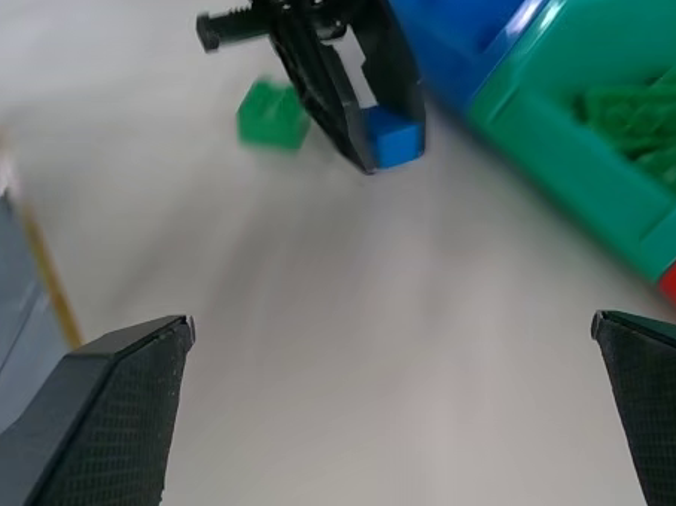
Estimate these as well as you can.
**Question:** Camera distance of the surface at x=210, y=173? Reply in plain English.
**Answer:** Estimated at 296 millimetres.

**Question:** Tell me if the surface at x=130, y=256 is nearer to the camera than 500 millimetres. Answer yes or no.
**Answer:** yes

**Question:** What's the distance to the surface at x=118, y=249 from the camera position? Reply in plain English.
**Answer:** Depth: 263 millimetres.

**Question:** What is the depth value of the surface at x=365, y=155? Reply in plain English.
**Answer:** It's roughly 272 millimetres from the lens.

